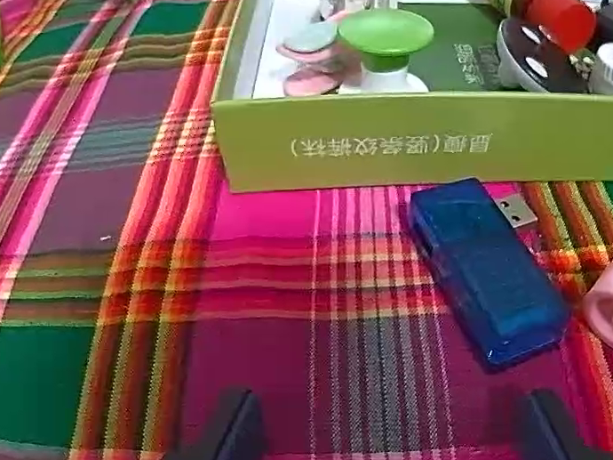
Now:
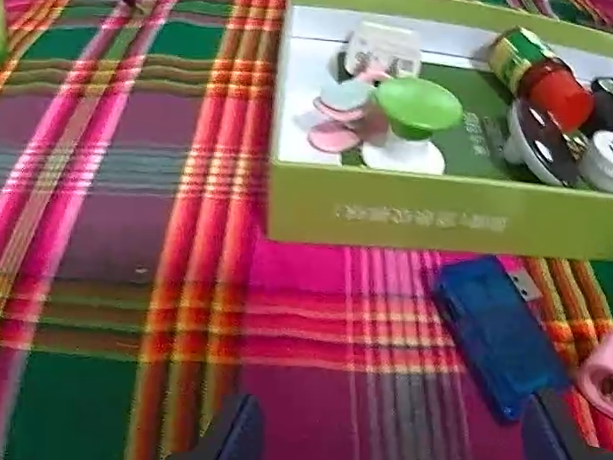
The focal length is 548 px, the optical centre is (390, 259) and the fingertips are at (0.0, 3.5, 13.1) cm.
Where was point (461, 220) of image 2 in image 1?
[435, 142]
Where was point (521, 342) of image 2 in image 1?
[509, 273]
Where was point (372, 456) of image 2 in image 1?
[333, 414]
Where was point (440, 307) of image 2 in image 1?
[417, 243]
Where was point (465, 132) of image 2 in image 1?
[456, 62]
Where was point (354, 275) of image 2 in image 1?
[323, 217]
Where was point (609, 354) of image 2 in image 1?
out of view
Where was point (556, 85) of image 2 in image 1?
[550, 1]
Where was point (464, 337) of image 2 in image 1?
[442, 273]
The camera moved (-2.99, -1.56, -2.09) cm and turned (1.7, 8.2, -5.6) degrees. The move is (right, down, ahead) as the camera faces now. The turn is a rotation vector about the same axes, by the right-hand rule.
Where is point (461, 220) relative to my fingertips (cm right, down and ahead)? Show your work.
Match in image 1: (435, 142)
Lens distortion: small
With the camera's turn undone = (435, 142) rotated by (-1.7, -8.2, 5.6) degrees = (367, 160)
Disparity in x = 367 - 461 = -94 px
Pixels from centre = 367 - 390 = -23 px
Depth = (focal length * move right - pixels from centre * move ahead) / disparity = (548 * (-2.99) - (-23) * (-2.09)) / (-94) = (-1638.52 - 48.07) / (-94) = -1686.59 / (-94) = 17.9 cm
Right of the camera = (x - centre x) * depth / focal length = (461 - 390) * 17.9 / 548 = 2.3 cm
Down from the camera = (y - centre y) * depth / focal length = (220 - 259) * 17.9 / 548 = -1.3 cm
Offset = (right, down, depth) - fingertips = (2.3, -1.3, 17.9) - (0.0, 3.5, 13.1) = (2.3, -4.8, 4.8) cm
Would closing now pinch that exact spot? no
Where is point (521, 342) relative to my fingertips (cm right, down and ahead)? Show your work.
Match in image 1: (509, 273)
Lens distortion: small
With the camera's turn undone = (509, 273) rotated by (-1.7, -8.2, 5.6) degrees = (426, 296)
Disparity in x = 426 - 521 = -95 px
Pixels from centre = 426 - 390 = 36 px
Depth = (focal length * move right - pixels from centre * move ahead) / disparity = (548 * (-2.99) - 36 * (-2.09)) / (-95) = (-1638.52 - (-75.24)) / (-95) = -1563.28 / (-95) = 16.5 cm
Right of the camera = (x - centre x) * depth / focal length = (521 - 390) * 16.5 / 548 = 3.9 cm
Down from the camera = (y - centre y) * depth / focal length = (342 - 259) * 16.5 / 548 = 2.5 cm
Offset = (right, down, depth) - fingertips = (3.9, 2.5, 16.5) - (0.0, 3.5, 13.1) = (3.9, -1.0, 3.4) cm
Would closing now pinch that exact spot? no
